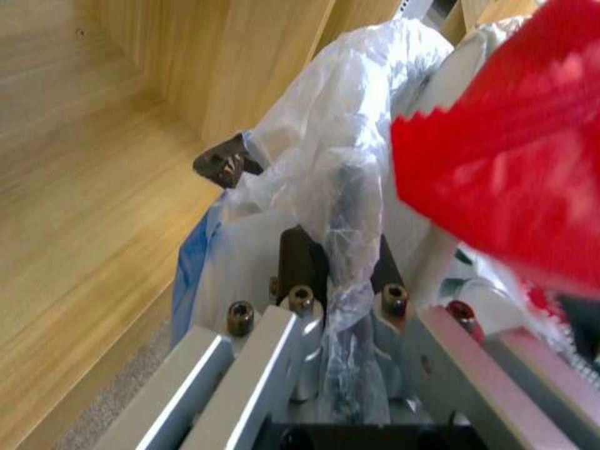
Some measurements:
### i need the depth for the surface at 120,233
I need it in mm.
~363 millimetres

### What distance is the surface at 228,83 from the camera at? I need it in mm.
~421 millimetres

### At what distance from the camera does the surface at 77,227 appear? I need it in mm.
~344 millimetres

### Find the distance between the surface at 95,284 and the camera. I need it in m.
~0.33 metres

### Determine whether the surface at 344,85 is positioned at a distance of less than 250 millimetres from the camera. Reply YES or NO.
YES

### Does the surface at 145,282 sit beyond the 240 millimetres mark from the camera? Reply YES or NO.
YES

